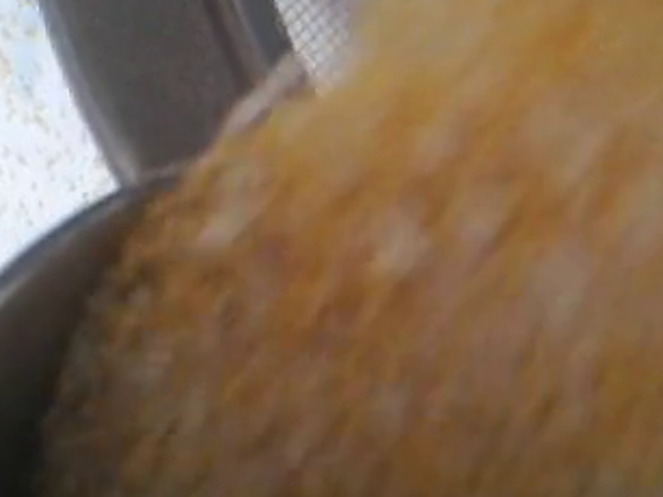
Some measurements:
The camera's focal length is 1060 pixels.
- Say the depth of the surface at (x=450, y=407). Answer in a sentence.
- I'd say 86 mm.
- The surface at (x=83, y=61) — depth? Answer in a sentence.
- It's roughly 181 mm from the lens.
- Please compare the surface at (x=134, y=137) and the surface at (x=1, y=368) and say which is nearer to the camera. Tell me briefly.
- The surface at (x=1, y=368), I think.
